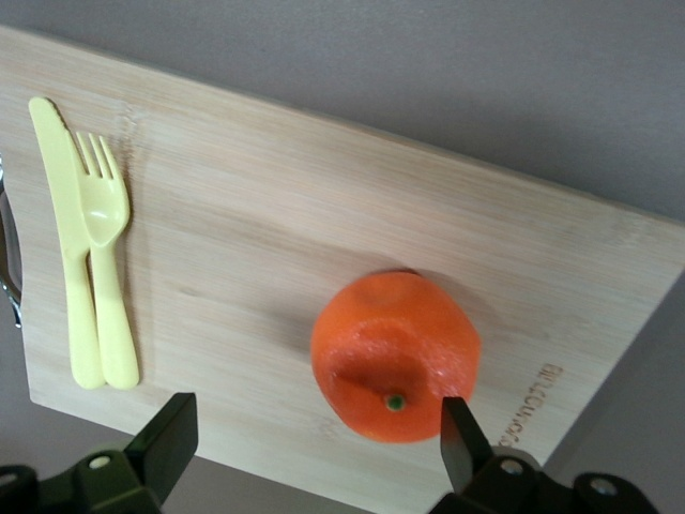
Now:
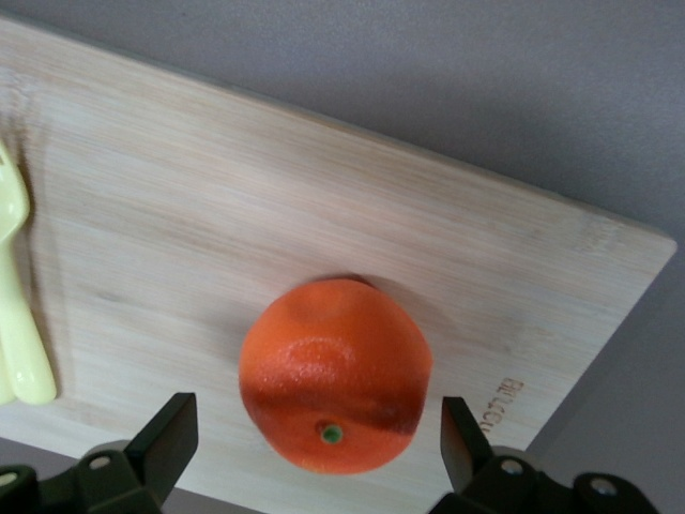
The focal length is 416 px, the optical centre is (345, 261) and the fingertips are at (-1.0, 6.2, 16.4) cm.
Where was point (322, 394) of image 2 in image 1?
[388, 366]
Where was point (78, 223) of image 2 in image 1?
[168, 227]
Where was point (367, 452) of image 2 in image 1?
[426, 421]
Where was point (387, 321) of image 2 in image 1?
[442, 306]
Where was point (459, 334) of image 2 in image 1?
[502, 322]
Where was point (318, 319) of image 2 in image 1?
[382, 303]
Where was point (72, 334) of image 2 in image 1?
[155, 326]
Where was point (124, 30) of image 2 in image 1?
[214, 65]
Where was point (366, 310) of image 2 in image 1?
[423, 296]
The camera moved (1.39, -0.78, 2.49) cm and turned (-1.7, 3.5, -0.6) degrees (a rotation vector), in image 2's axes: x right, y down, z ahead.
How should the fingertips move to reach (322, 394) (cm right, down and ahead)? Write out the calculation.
In image 1: (388, 366)
Lens distortion: small
Without the rotation = (388, 366) rotated by (1.7, -3.5, 0.6) degrees = (361, 353)
Disparity in y = 353 - 394 = -41 px
Pixels from centre = 353 - 261 = 92 px
Depth = (focal length * move down - pixels from centre * move ahead) / disparity = (416 * (-0.78) - 92 * 2.49) / (-41) = (-324.48 - 229.08) / (-41) = -553.56 / (-41) = 13.5 cm
Right of the camera = (x - centre x) * depth / focal length = (322 - 345) * 13.5 / 416 = -0.7 cm
Down from the camera = (y - centre y) * depth / focal length = (394 - 261) * 13.5 / 416 = 4.3 cm
From the fingertips = (right, down, depth) - fingertips = (-0.7, 4.3, 13.5) - (-1.0, 6.2, 16.4) = (0.3, -1.9, -2.9) cm
Is that point where the fingertips would close? no
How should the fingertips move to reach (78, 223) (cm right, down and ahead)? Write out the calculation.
In image 1: (168, 227)
Lens distortion: small
Without the rotation = (168, 227) rotated by (1.7, -3.5, 0.6) degrees = (137, 211)
Disparity in x = 137 - 78 = 59 px
Pixels from centre = 137 - 345 = -208 px
Depth = (focal length * move right - pixels from centre * move ahead) / disparity = (416 * 1.39 - (-208) * 2.49) / 59 = (578.24 - (-517.92)) / 59 = 1096.16 / 59 = 18.6 cm
Right of the camera ≈ -12.1 cm
Down from the camera ≈ -1.7 cm
From the fingertips = (right, down, depth) - fingertips = (-12.1, -1.7, 18.6) - (-1.0, 6.2, 16.4) = (-11.1, -7.9, 2.2) cm
Is that point where the fingertips would close? no
